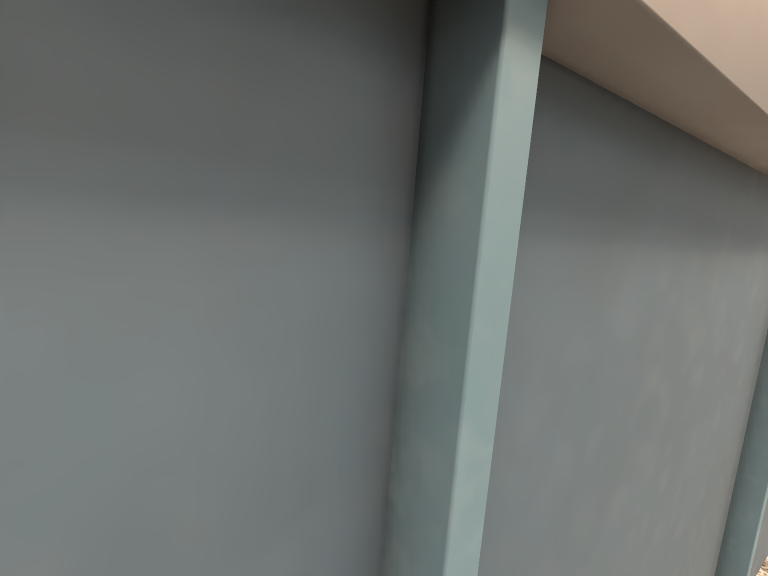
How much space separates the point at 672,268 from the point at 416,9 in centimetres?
42.6

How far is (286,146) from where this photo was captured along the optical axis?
18.6 cm

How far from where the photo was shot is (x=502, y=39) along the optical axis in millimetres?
186

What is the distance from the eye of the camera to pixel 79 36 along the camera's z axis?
138 mm

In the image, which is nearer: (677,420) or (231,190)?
(231,190)

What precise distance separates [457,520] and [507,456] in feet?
0.419

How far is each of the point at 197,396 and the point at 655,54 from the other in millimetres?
327

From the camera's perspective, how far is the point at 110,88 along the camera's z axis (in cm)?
14.5

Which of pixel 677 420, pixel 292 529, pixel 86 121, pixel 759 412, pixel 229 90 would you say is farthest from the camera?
pixel 759 412

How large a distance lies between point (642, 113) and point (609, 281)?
0.151 m

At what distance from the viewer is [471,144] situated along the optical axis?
0.660ft

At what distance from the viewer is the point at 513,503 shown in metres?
0.354

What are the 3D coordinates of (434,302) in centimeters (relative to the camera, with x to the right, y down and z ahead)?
(2.7, 0.8, 22.4)

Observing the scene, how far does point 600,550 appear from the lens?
490mm

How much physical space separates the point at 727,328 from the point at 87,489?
0.818 metres

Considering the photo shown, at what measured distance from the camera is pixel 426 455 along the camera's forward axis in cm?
23.3

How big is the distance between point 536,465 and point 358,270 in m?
0.262

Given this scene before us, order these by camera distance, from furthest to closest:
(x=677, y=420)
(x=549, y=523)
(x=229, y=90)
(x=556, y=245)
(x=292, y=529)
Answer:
(x=677, y=420)
(x=549, y=523)
(x=556, y=245)
(x=292, y=529)
(x=229, y=90)

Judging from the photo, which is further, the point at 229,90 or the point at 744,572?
the point at 744,572

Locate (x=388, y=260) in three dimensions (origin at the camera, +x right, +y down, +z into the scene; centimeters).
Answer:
(0.2, -1.5, 23.1)

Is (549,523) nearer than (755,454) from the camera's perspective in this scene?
Yes

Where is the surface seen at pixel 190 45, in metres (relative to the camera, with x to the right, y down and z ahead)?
(-0.071, -0.089, 0.157)

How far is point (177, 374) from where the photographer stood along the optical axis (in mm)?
174
